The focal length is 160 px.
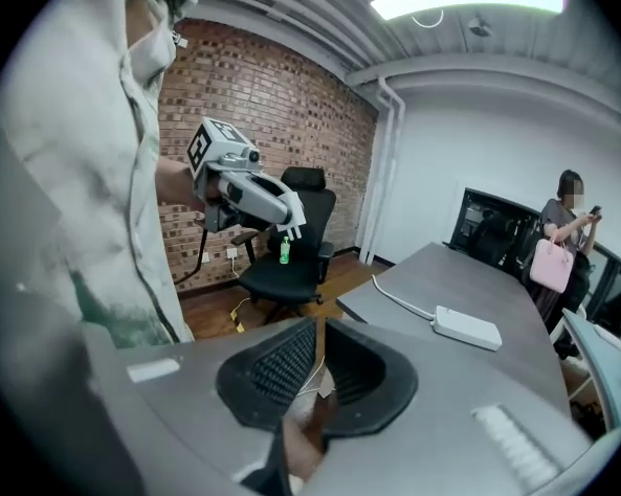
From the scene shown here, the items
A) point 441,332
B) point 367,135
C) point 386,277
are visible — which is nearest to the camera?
point 441,332

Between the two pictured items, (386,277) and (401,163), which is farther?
(401,163)

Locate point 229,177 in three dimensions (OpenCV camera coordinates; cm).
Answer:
(-10.2, -8.7, 17.7)

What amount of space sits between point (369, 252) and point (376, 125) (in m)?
1.828

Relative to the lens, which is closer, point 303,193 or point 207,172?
point 207,172

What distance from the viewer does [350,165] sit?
176.3 centimetres

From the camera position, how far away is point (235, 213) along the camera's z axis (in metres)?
0.228

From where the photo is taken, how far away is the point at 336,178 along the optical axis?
1.709 metres

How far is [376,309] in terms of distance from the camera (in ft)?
1.238

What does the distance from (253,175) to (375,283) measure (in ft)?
1.496

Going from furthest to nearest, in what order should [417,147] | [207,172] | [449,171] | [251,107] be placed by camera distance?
[417,147] > [449,171] > [251,107] > [207,172]

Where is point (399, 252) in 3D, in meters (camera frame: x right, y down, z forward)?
(1.168, 0.070, 1.899)

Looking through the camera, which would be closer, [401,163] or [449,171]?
[449,171]

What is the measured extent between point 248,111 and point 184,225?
977mm

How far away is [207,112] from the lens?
2.534 ft

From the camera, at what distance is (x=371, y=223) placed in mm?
1944

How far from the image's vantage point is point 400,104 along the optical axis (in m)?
1.247

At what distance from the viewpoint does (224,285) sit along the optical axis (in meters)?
1.355

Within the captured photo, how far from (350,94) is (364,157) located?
817 mm

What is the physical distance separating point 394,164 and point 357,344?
2.126m

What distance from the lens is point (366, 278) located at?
5.820 ft

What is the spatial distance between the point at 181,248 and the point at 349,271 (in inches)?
67.42

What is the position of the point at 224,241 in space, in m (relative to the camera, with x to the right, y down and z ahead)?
(-0.713, -0.052, 1.233)
